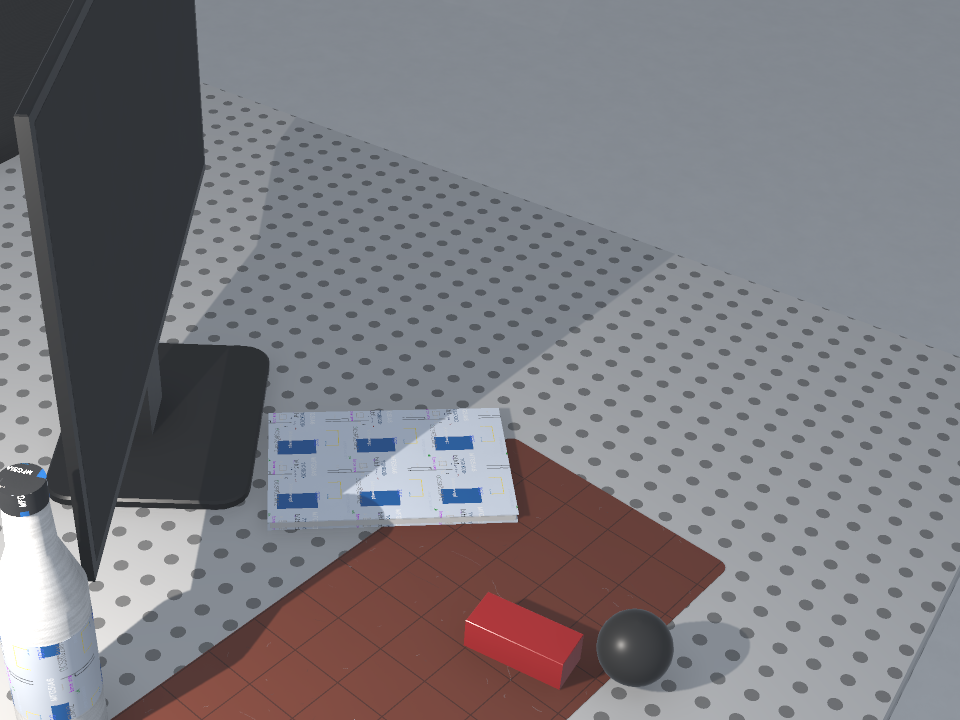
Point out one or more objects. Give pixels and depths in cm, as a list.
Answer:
- ball [635,647]: 102.9 cm
- book [388,469]: 122.8 cm

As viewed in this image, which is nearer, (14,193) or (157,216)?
(157,216)

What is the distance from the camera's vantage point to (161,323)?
3.987 ft

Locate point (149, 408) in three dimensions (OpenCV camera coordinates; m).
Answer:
(-0.283, 0.041, 1.226)

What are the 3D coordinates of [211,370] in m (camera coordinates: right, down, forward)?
(-0.248, 0.010, 1.323)

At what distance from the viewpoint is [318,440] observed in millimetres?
1253

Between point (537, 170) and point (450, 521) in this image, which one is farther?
point (537, 170)

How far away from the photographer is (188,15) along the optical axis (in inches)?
51.14

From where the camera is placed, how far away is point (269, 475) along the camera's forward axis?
1.213 metres

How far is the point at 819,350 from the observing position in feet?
4.668

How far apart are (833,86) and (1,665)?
3467mm

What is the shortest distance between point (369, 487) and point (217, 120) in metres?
0.694

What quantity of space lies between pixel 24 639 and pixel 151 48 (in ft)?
1.553

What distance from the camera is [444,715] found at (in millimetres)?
1032

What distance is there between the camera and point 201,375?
1316 millimetres

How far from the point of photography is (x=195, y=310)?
1414 mm

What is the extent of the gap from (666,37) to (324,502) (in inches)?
131.58

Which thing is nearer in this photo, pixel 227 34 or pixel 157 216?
pixel 157 216
